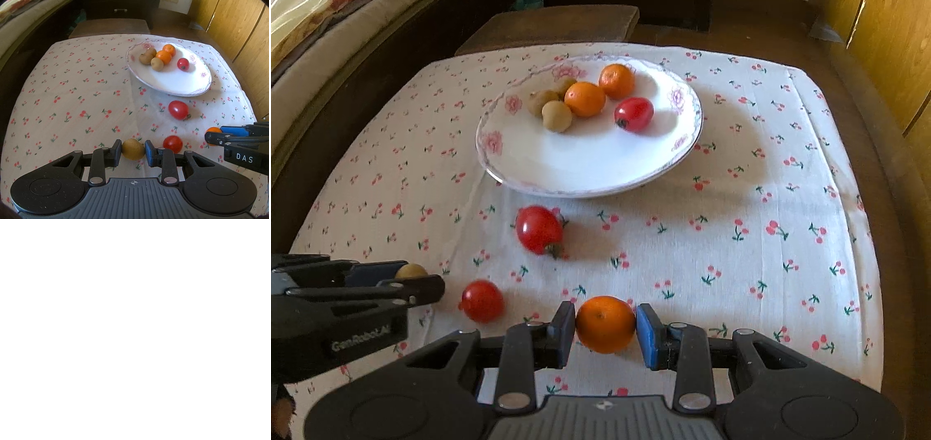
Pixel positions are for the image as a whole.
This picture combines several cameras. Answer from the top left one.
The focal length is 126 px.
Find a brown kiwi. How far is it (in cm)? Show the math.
Location: (133, 149)
Opposite edges: (128, 159), (137, 140)
Size in the image = sqrt((137 - 128)^2 + (159 - 140)^2) = 21 px
Physical size: about 2.5 cm
Distance from the camera = focal length * physical size / size in the image = 126 * 2.5 / 21 = 15.0 cm
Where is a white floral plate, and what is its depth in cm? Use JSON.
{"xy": [176, 84], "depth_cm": 24.0}
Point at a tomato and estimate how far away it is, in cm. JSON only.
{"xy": [183, 64], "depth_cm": 24.5}
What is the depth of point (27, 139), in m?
0.155
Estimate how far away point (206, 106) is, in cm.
22.7
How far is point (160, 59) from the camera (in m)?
0.246
